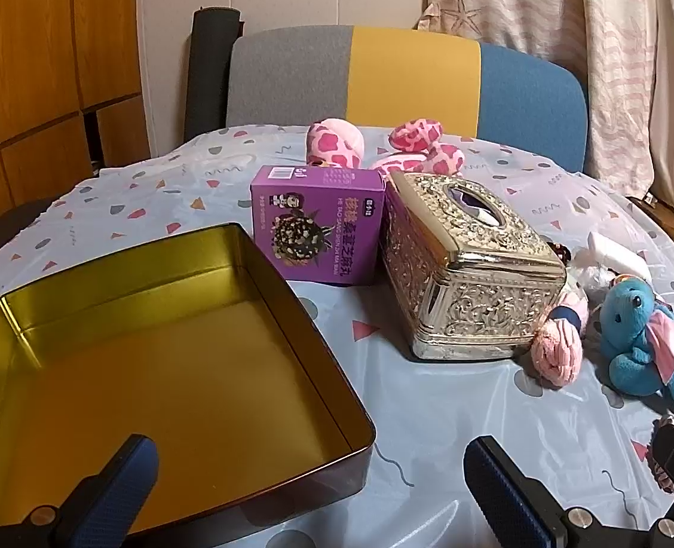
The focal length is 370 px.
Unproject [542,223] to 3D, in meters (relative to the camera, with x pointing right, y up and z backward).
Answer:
(0.354, 0.099, -0.560)

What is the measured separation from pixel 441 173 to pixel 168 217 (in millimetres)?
371

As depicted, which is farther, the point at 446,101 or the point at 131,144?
the point at 131,144

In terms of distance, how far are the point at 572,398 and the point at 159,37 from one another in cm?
167.2

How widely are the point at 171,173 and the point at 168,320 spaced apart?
44.6 cm

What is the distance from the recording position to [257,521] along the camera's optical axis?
0.151m

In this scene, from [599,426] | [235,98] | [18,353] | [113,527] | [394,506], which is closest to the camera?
[113,527]

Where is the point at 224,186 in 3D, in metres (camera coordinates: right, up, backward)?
(-0.183, 0.149, -0.578)

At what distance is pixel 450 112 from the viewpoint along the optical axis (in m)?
0.951

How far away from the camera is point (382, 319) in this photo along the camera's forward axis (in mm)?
324

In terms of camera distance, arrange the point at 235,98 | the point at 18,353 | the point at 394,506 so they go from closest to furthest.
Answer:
the point at 394,506 → the point at 18,353 → the point at 235,98

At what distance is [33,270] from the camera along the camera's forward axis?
1.293ft

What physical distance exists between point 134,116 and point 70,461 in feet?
4.815

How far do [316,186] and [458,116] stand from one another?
0.830 meters

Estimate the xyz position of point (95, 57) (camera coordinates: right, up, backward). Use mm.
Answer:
(-821, 821, -932)

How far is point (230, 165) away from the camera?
2.155 ft

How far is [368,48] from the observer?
0.937 m

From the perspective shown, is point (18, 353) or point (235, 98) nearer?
point (18, 353)

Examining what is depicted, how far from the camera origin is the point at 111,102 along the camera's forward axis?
1089 millimetres

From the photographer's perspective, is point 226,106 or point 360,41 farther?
point 226,106

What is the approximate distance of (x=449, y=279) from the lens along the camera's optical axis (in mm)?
241

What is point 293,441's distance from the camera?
21.7 centimetres

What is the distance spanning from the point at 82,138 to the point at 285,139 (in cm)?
78.2
